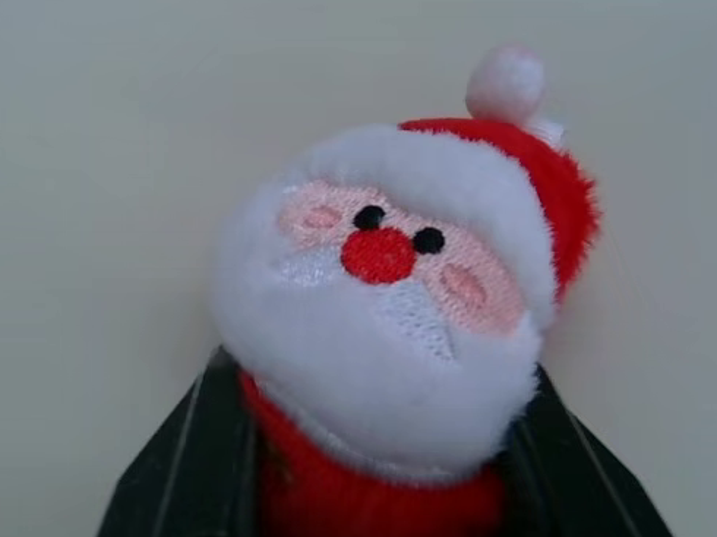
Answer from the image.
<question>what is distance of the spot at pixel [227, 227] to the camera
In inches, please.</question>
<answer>approximately 3.2 in</answer>
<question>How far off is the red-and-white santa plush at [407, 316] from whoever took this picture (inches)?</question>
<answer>approximately 2.7 in</answer>
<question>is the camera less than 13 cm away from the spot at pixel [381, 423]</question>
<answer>yes</answer>
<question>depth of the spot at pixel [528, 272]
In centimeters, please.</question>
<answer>approximately 7.8 cm</answer>
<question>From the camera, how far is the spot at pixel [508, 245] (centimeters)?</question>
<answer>approximately 7.8 cm</answer>
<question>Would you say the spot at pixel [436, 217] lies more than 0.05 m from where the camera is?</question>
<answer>yes</answer>
